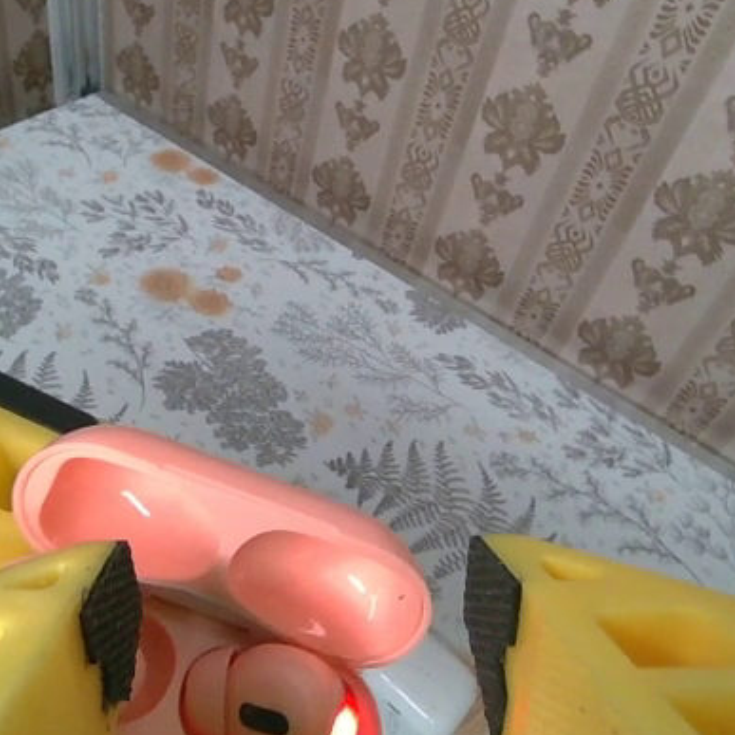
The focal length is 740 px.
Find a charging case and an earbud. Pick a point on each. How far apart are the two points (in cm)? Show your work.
Charging case: at (238, 546), depth ~ 10.4 cm
Earbud: at (263, 694), depth ~ 10.4 cm
Offset in the image plane ~ 2.1 cm
Depth offset = 10.4 - 10.4 = 0.0 cm
Straight-line distance = sqrt(offset in the image plane**2 + depth offset**2) = sqrt(2.1**2 + 0.0**2) = 2.1 cm
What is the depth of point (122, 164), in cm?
72.7
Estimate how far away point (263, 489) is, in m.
0.103
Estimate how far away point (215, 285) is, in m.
0.619
